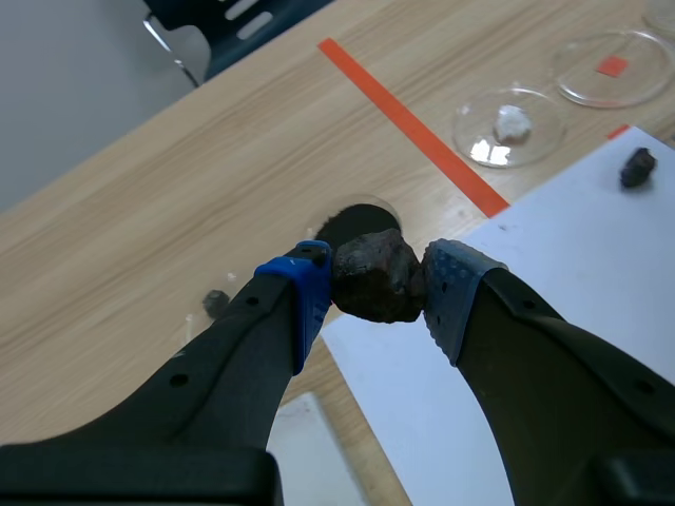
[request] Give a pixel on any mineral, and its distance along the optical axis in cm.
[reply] (377, 280), 13.7 cm
